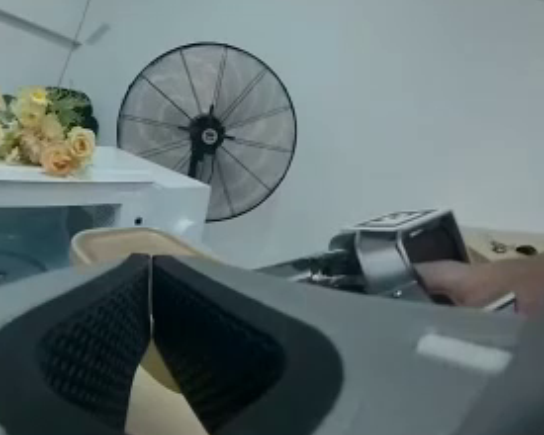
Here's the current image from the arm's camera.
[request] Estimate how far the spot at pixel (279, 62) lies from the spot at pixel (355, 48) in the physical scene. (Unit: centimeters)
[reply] 42.7
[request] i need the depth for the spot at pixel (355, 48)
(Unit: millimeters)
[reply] 1545
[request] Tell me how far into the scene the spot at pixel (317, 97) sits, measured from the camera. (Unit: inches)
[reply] 63.3
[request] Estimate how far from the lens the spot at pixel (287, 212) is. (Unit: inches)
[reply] 69.2
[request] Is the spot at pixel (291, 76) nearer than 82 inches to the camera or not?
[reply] yes
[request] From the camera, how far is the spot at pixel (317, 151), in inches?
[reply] 66.2
